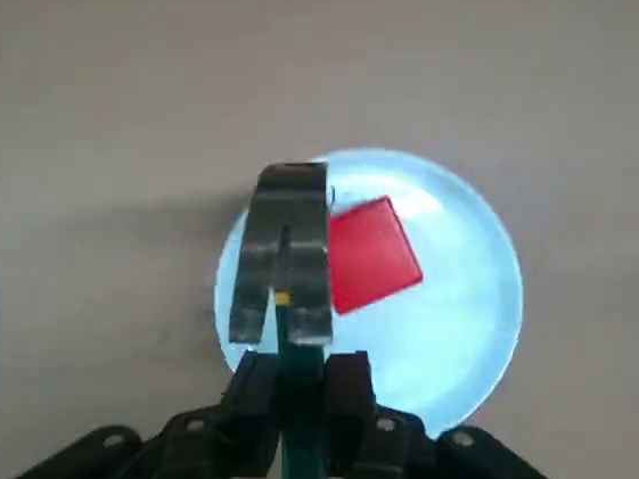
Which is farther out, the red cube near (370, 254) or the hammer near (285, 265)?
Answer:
the red cube
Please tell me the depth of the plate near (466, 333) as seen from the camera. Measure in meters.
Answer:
0.275 meters
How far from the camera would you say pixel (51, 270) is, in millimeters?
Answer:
288 millimeters
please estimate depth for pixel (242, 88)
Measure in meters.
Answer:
0.273 meters
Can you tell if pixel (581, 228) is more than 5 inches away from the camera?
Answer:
yes
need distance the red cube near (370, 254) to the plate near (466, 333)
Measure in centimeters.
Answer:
9.7 centimeters
